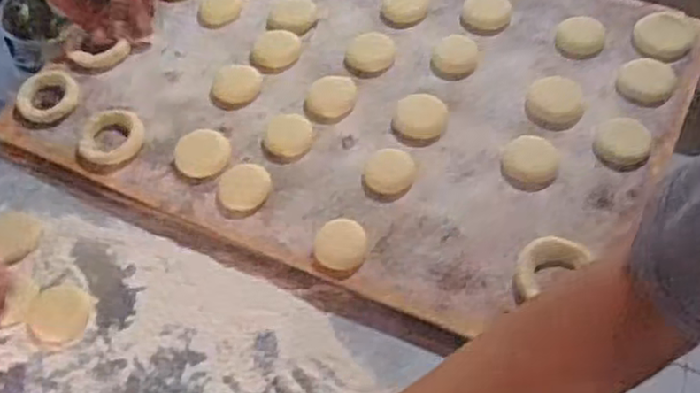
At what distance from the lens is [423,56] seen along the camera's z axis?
0.734 metres

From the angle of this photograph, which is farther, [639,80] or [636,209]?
[639,80]

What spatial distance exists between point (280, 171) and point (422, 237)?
150 millimetres

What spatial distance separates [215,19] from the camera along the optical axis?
783 mm

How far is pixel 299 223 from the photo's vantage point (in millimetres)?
630

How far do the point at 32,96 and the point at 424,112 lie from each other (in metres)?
0.396

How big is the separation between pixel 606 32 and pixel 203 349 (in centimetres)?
50.9

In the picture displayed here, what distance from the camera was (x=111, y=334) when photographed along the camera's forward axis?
1.948 feet

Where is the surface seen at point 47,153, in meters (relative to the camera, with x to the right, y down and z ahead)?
(-0.301, -0.042, 0.703)

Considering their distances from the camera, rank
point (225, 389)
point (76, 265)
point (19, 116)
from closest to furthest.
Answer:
point (225, 389) → point (76, 265) → point (19, 116)

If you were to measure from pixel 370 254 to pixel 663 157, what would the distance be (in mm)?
274

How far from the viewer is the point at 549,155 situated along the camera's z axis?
64.6 centimetres

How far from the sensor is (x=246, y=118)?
0.704 metres

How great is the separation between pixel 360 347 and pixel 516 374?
0.171 m

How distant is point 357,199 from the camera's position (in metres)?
0.638

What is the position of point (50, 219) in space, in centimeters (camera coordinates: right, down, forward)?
(-28.3, 2.2, 66.2)

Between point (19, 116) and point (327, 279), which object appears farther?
point (19, 116)

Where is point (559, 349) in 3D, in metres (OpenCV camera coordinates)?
(0.129, 0.094, 0.432)

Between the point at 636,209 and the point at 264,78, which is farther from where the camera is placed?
the point at 264,78

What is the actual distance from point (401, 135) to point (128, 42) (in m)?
0.315

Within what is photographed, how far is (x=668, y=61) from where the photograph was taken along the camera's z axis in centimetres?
70.5

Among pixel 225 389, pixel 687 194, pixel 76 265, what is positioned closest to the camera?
pixel 687 194

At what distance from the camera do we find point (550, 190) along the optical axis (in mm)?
629
